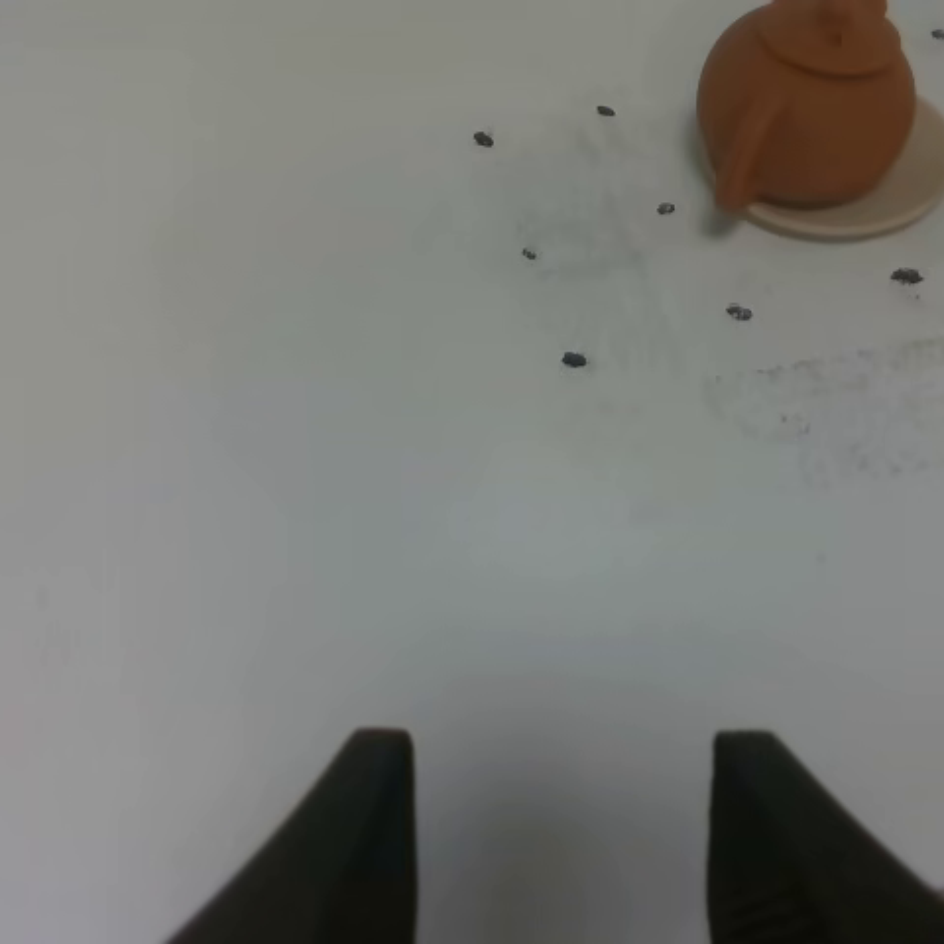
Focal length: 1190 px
tool tip to the teapot near (807, 109) along axis:
385 mm
the teapot near (807, 109) above/below tool axis (wrist cam):
26 mm up
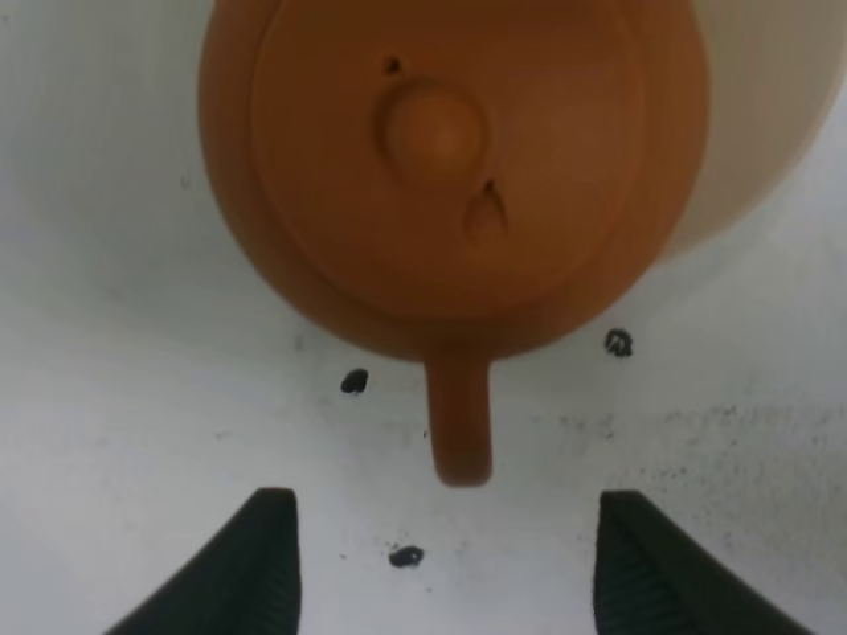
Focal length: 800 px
tool tip to the teapot handle along axis:
21 mm
the teapot handle above/below tool axis (wrist cam):
4 mm up
